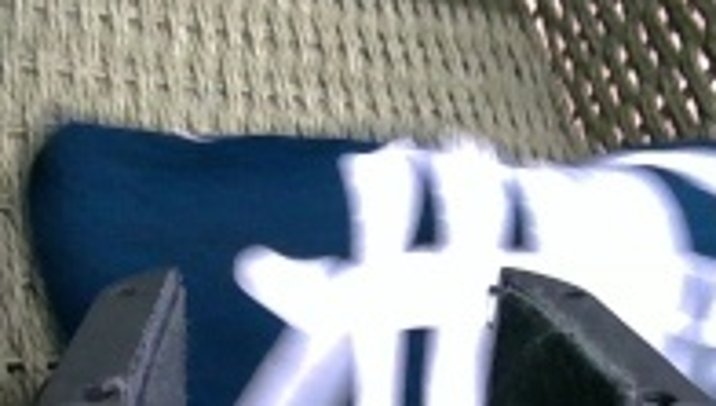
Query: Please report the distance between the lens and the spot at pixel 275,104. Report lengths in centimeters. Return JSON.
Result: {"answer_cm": 28.7}
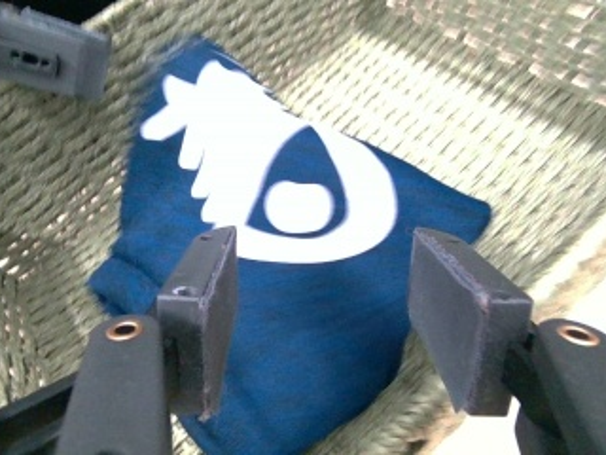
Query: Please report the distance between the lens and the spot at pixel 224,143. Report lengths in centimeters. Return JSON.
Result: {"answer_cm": 22.4}
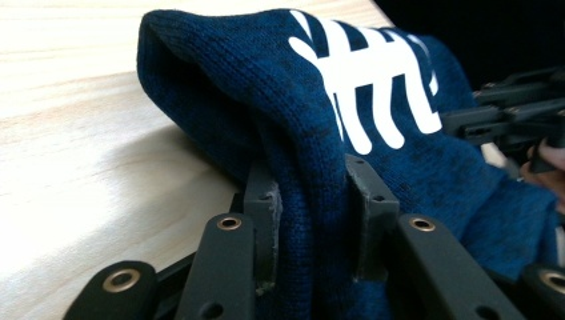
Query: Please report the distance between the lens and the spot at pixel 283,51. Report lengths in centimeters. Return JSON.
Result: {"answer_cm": 8.8}
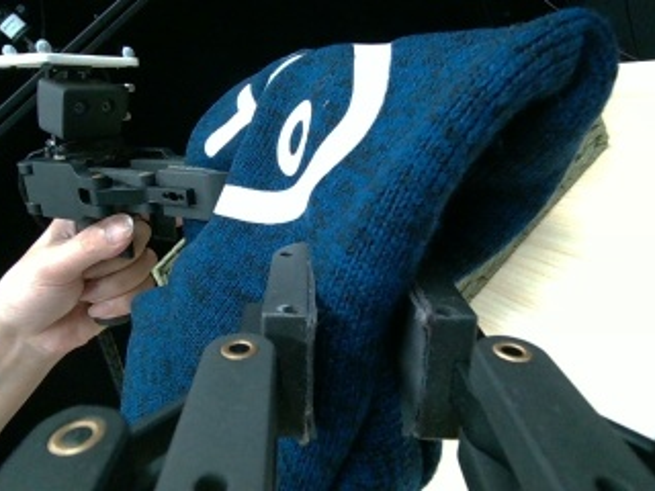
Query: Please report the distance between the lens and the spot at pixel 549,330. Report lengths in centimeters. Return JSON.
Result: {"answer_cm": 32.4}
